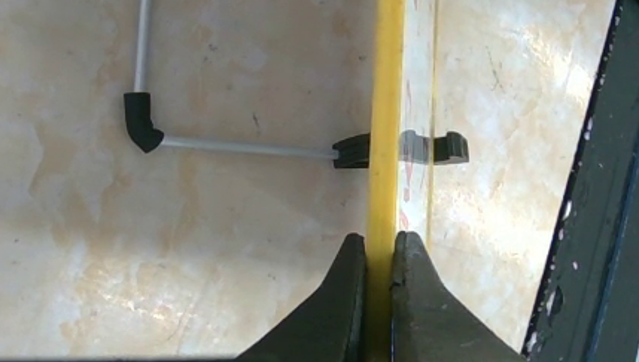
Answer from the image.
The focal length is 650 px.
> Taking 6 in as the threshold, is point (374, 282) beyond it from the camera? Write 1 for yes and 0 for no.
0
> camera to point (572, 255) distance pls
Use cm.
43.9 cm
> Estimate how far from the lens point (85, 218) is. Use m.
0.274 m
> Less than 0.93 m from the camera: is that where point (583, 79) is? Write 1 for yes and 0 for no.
1
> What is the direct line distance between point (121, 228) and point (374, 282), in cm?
19.5 cm
